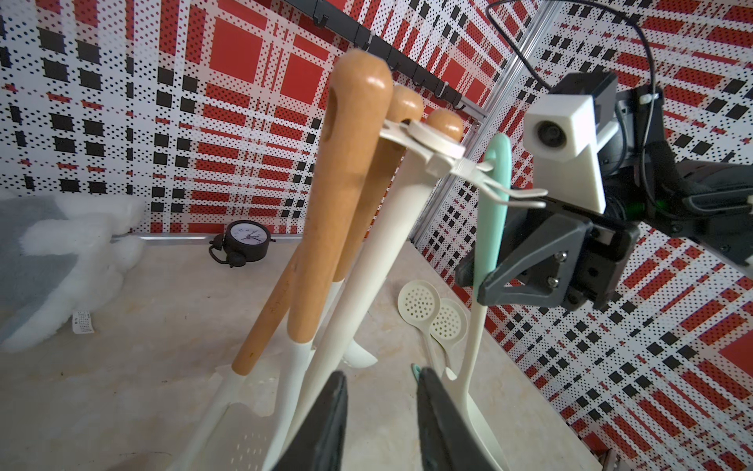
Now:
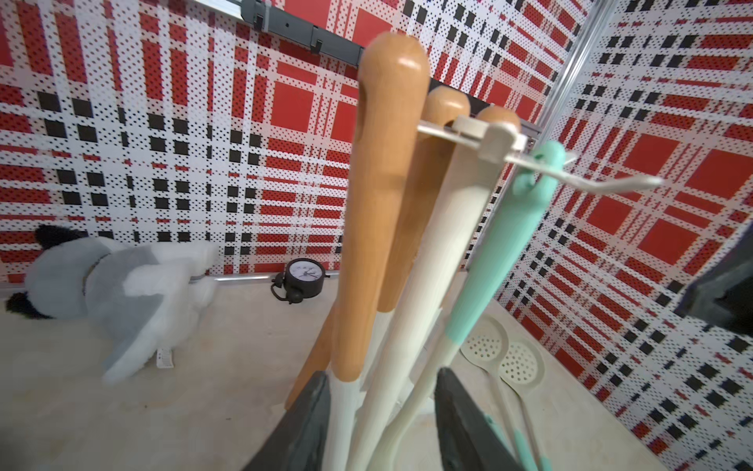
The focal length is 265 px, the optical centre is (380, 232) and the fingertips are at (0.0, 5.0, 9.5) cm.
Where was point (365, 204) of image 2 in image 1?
[329, 197]
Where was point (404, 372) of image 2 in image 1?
[351, 334]
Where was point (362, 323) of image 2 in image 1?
[319, 294]
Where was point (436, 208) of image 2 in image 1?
[388, 197]
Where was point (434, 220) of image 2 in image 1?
[386, 208]
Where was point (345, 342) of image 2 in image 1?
[301, 310]
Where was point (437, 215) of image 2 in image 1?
[389, 204]
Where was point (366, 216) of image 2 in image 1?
[329, 207]
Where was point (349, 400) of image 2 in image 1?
[300, 358]
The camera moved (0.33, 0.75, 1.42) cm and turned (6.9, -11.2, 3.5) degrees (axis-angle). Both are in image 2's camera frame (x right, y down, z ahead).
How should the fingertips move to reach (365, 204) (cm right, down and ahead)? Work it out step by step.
In image 1: (329, 197)
Lens distortion: small
With the camera's turn undone = (329, 197) rotated by (-6.9, 11.2, -3.5) degrees = (381, 231)
Disparity in y = 231 - 204 = 27 px
Pixels from centre = 231 - 232 = -1 px
Depth = (focal length × move down - pixels from centre × move ahead) / disparity = (265 × 0.75 - (-1) × 1.42) / 27 = (198.75 - (-1.42)) / 27 = 200.17 / 27 = 7.4 cm
Right of the camera = (x - centre x) × depth / focal length = (365 - 380) × 7.4 / 265 = -0.4 cm
Down from the camera = (y - centre y) × depth / focal length = (204 - 232) × 7.4 / 265 = -0.8 cm
From the fingertips = (right, down, depth) - fingertips = (-0.4, -0.8, 7.4) - (0.0, 5.0, 9.5) = (-0.4, -5.8, -2.1) cm
Would the fingertips close on that exact spot? no
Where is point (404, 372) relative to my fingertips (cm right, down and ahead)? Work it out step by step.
In image 1: (351, 334)
Lens distortion: small
With the camera's turn undone = (351, 334) rotated by (-6.9, 11.2, -3.5) degrees = (411, 373)
Disparity in x = 411 - 404 = 7 px, too small to triangulate
Depth by eye ≈ 13.8 cm
Right of the camera ≈ 1.3 cm
Down from the camera ≈ 6.8 cm
From the fingertips = (right, down, depth) - fingertips = (1.3, 6.8, 13.8) - (0.0, 5.0, 9.5) = (1.3, 1.8, 4.3) cm
Would the fingertips close on that exact spot? no
